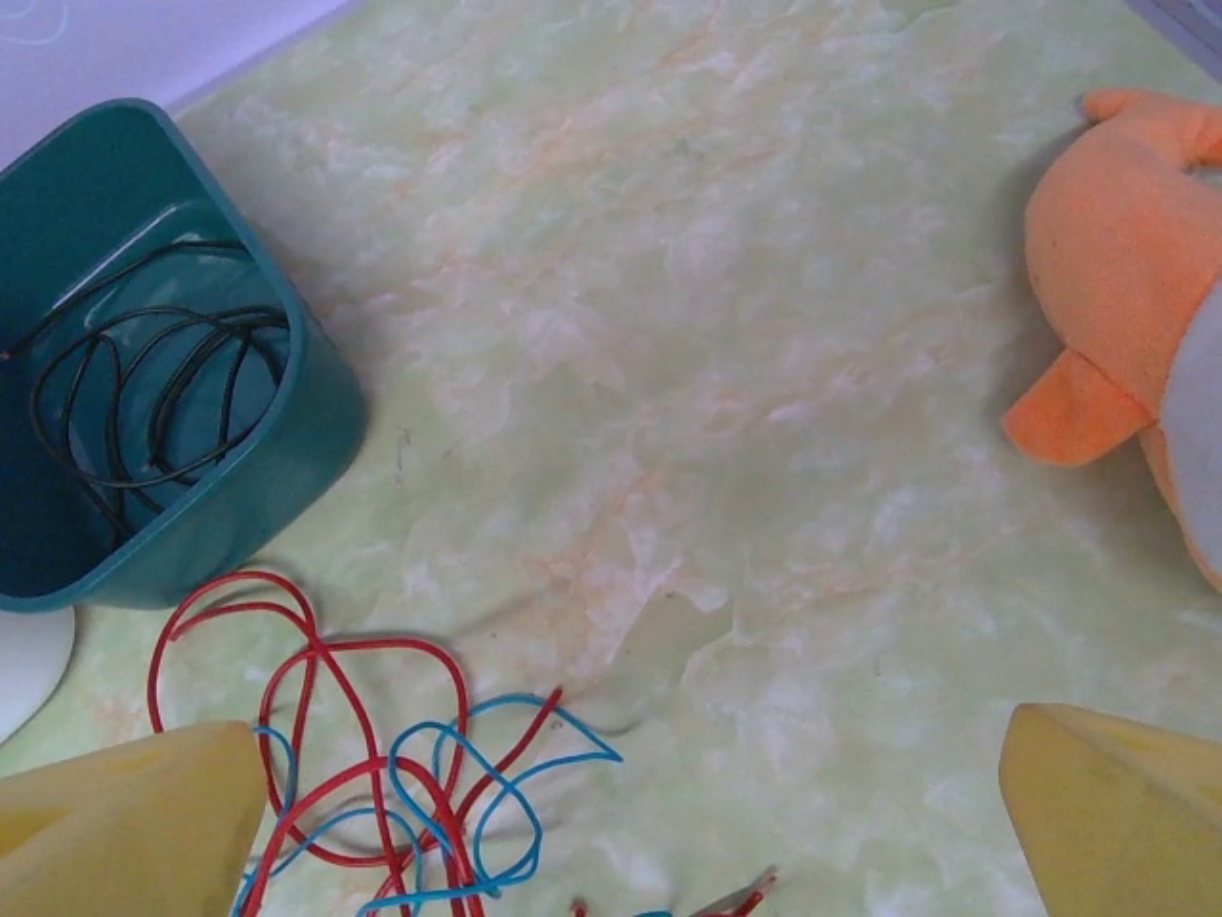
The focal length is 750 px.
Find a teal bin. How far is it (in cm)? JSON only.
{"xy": [111, 191], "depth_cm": 39.0}
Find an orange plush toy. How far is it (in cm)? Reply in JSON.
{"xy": [1121, 228], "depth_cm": 21.9}
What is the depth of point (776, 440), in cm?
28.3
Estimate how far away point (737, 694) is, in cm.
25.5
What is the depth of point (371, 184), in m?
0.39
